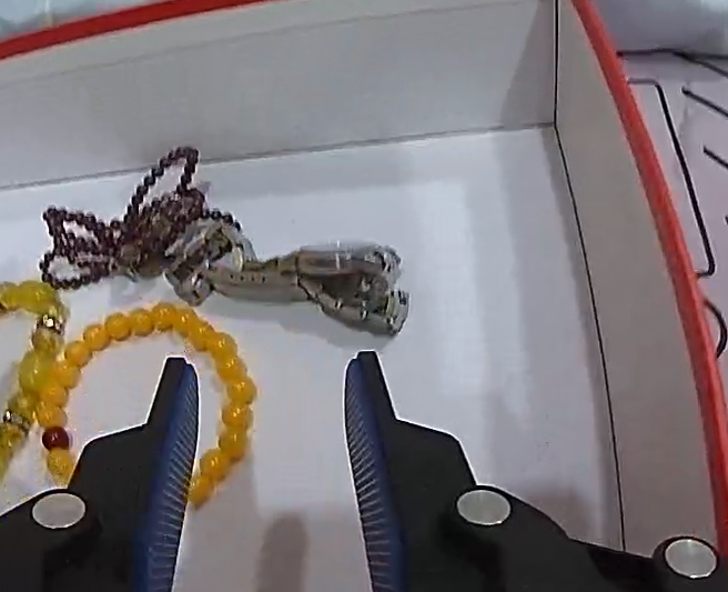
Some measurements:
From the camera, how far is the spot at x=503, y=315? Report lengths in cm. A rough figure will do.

18 cm

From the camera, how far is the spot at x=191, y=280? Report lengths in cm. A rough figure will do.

19 cm

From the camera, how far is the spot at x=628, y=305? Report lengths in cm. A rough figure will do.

14 cm

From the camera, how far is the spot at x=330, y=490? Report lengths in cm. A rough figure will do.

16 cm

